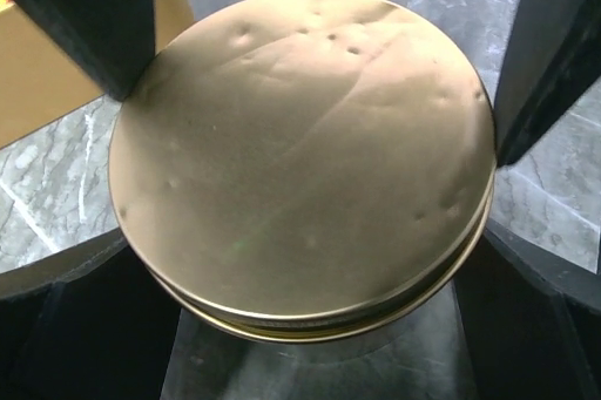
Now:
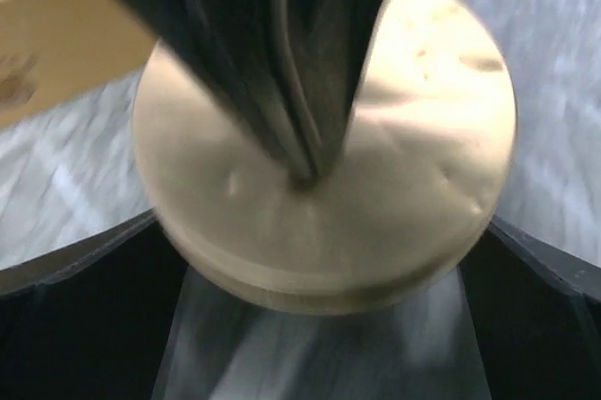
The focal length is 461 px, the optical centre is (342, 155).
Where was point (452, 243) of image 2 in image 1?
moved
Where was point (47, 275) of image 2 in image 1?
on the gripper
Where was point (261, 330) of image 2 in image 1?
hidden
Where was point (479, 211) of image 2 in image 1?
moved
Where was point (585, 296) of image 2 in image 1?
on the gripper
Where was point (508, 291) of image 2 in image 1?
on the gripper
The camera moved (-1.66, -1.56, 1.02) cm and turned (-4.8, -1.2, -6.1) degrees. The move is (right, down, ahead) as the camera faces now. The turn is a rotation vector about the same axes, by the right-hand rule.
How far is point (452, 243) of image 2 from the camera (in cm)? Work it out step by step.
In image 1: it moved, so can't triangulate
Depth: about 8.4 cm
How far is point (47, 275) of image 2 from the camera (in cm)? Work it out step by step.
In image 1: it moves with the camera, so can't triangulate
Depth: about 8.3 cm
